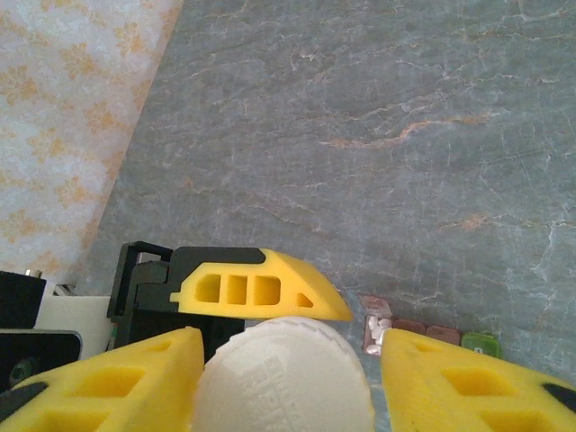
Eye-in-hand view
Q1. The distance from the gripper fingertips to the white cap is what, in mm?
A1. approximately 14 mm

